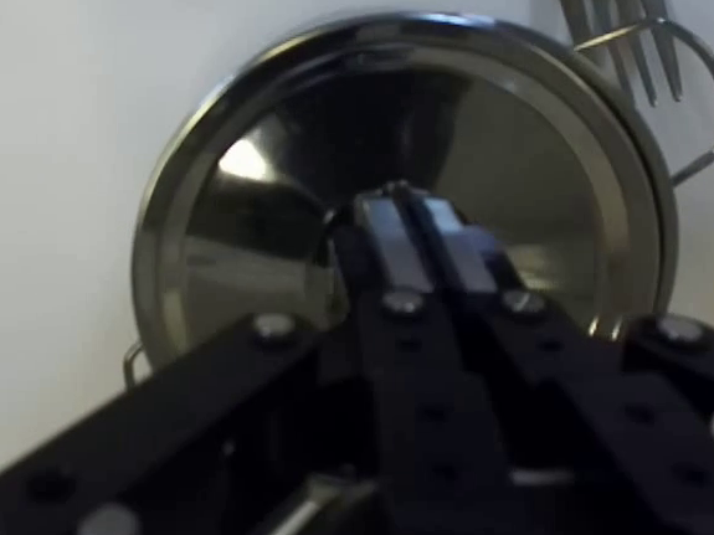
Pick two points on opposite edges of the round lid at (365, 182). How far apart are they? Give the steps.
Physical size ≈ 11.5 cm
Edges: (147, 196), (664, 164)
Size in the image = √((664 − 147)² + (196 − 164)²) = 518 px
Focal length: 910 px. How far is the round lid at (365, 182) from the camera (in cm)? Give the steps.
Distance = focal length × physical size ÷ size in the image = 910 × 11.5 ÷ 518 = 20.2 cm
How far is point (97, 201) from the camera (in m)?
0.238
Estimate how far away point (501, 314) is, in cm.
12.8
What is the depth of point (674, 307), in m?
0.242
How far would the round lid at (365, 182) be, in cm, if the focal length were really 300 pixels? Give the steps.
Distance = focal length × physical size ÷ size in the image = 300 × 11.5 ÷ 518 = 6.7 cm
